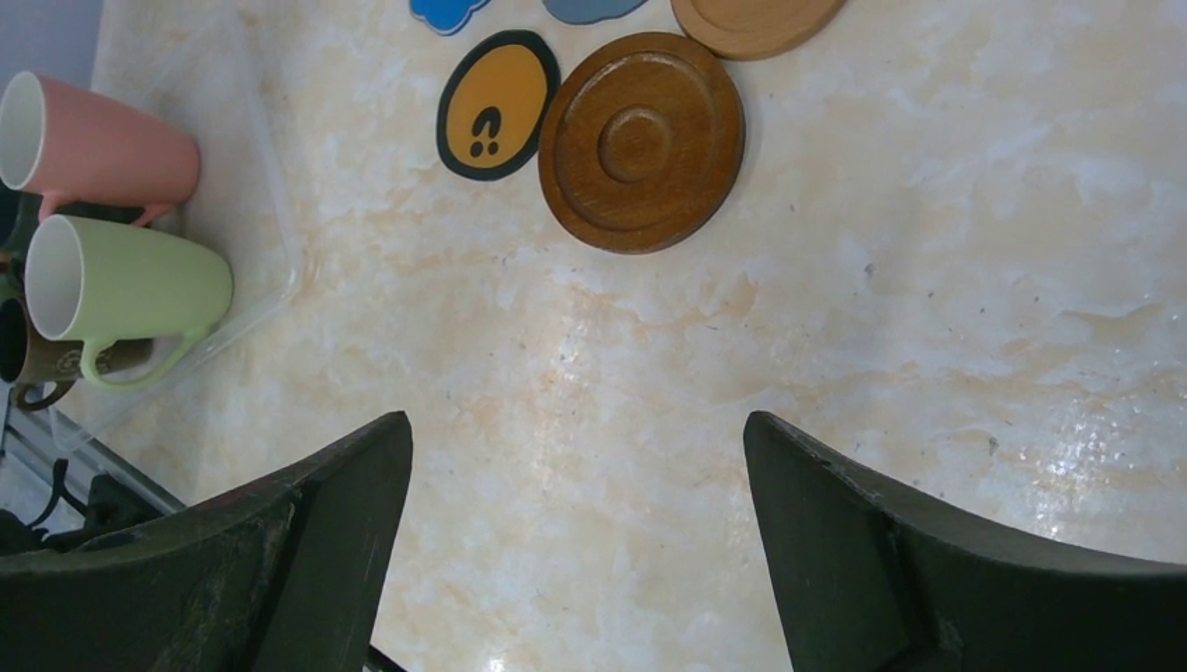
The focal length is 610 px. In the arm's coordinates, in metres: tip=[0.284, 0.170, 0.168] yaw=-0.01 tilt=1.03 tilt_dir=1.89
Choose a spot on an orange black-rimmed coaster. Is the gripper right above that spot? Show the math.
Orange black-rimmed coaster: pixel (504, 80)
Spot straight below the gripper: (736, 408)
Gap right in the picture ~ -0.130 m
Gap up in the picture ~ 0.187 m
Picture right, in the arm's axes = (cos(yaw), sin(yaw)) = (cos(-0.01), sin(-0.01)) = (1.000, -0.010)
Picture up, in the arm's axes = (-sin(yaw), cos(yaw)) = (0.010, 1.000)
Move = gap right * picture right + gap up * picture up = -0.130 * (1.000, -0.010) + 0.187 * (0.010, 1.000) = (-0.128, 0.188) m
New position = tip + move = (0.284, 0.170) + (-0.128, 0.188) = (0.156, 0.358) m
Length of the move = sqrt((-0.128)**2 + 0.188**2) = 0.227 m
Lined up (within 0.02 m)? 0.227 >= 0.02, so no
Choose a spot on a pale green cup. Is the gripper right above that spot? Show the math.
Pale green cup: pixel (125, 283)
Spot straight below the gripper: (736, 408)
Gap right in the picture ~ -0.377 m
Gap up in the picture ~ 0.074 m
Picture right, in the arm's axes = (cos(yaw), sin(yaw)) = (cos(-0.01), sin(-0.01)) = (1.000, -0.010)
Picture up, in the arm's axes = (-sin(yaw), cos(yaw)) = (0.010, 1.000)
Move = gap right * picture right + gap up * picture up = -0.377 * (1.000, -0.010) + 0.074 * (0.010, 1.000) = (-0.376, 0.078) m
New position = tip + move = (0.284, 0.170) + (-0.376, 0.078) = (-0.092, 0.248) m
Length of the move = sqrt((-0.376)**2 + 0.078**2) = 0.384 m
Lined up (within 0.02 m)? 0.384 >= 0.02, so no
